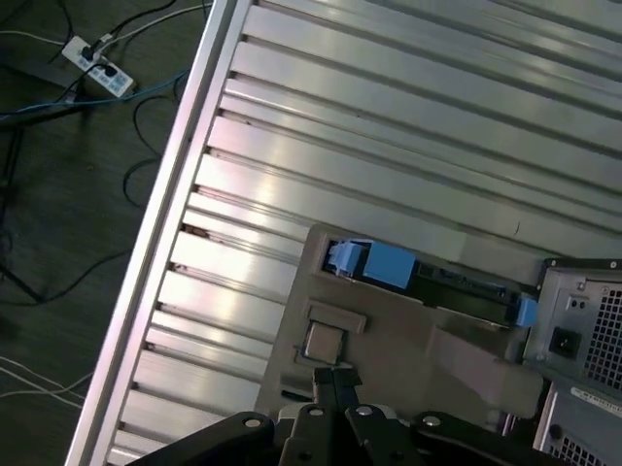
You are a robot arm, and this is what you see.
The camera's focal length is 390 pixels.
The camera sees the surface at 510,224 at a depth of 15.2in.
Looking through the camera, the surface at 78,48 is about 47.4in away.
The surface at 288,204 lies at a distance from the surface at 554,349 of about 11.1in.
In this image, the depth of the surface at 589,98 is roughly 15.5in.
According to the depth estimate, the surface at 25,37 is 47.7in from the camera.
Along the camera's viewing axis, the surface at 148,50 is 48.7in out.
